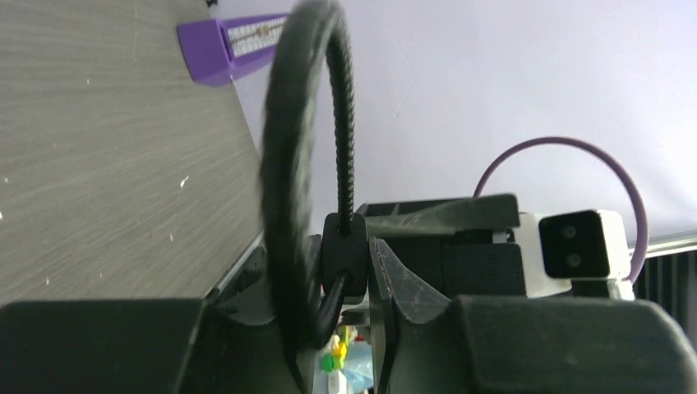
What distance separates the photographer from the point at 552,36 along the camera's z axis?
2.282 ft

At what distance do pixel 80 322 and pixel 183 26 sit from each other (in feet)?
2.12

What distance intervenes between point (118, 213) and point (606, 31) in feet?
2.88

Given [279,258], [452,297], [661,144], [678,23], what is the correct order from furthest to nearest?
[661,144], [678,23], [452,297], [279,258]

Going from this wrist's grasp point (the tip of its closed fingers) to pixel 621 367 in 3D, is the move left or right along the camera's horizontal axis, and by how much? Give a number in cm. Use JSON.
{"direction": "right", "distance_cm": 2.7}

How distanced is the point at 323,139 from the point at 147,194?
435 mm

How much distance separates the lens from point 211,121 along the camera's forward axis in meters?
0.61

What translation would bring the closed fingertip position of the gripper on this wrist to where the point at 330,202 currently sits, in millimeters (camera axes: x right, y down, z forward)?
(-41, -8, 699)

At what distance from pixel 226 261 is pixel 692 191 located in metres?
0.97

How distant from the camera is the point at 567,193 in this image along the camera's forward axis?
2.604ft

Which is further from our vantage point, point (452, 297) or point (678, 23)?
point (678, 23)

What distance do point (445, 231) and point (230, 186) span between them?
1.613 ft

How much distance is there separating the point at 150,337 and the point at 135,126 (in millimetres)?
472

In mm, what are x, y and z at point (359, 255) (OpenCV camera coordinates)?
(4, 21, 130)

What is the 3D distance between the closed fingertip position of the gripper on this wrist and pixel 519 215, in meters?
0.13

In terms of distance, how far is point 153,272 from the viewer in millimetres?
402

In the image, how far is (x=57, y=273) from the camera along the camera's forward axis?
29.8 cm

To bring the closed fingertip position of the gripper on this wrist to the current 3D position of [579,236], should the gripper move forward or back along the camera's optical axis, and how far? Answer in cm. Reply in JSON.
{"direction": "forward", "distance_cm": 6.8}

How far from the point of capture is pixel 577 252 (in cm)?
21.8

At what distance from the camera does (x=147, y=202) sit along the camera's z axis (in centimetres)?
41.8

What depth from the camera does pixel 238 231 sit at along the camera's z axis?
2.012 ft

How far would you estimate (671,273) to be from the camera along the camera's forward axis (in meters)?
2.62

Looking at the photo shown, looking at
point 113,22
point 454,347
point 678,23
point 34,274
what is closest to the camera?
point 454,347

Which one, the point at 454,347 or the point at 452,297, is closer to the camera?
the point at 454,347

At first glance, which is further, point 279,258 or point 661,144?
point 661,144

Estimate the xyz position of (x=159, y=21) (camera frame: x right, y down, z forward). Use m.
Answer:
(-0.281, -0.261, 0.521)

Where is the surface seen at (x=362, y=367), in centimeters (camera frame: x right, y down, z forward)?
(3.9, 46.6, 97.0)
